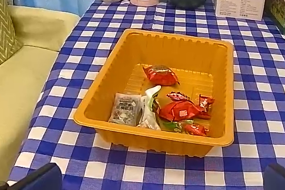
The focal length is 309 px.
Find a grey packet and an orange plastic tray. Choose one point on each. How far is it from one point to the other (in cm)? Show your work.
Grey packet: pixel (125, 108), depth ≈ 48.4 cm
Orange plastic tray: pixel (126, 44), depth ≈ 57.6 cm
Offset in the image plane ≈ 11.6 cm
Depth offset = 57.6 − 48.4 = 9.2 cm
Straight-line distance = √(offset in the image plane² + depth offset²) = √(11.6² + 9.2²) = 14.8 cm
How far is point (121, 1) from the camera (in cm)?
88.9
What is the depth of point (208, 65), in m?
0.603
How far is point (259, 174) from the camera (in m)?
0.417
